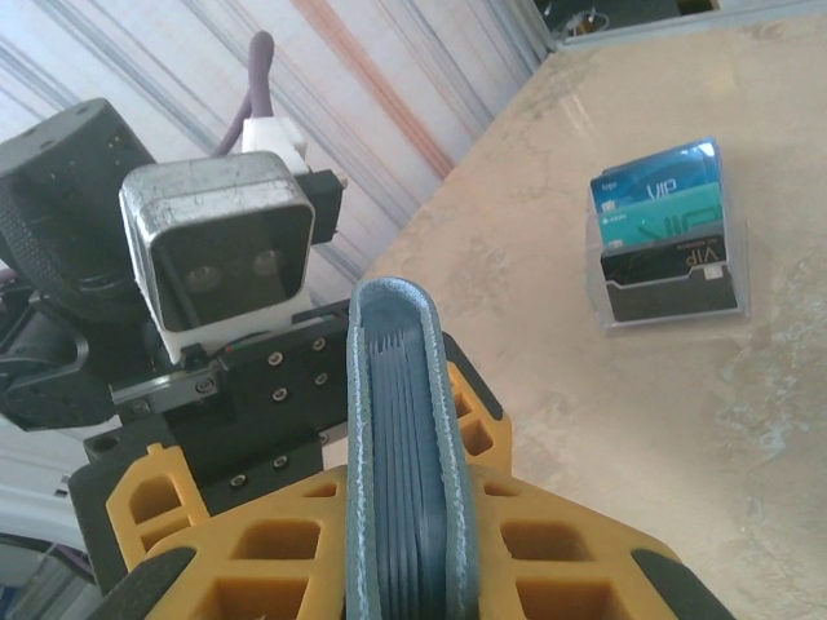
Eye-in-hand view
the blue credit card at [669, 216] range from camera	0.384 m
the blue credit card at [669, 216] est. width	0.032 m
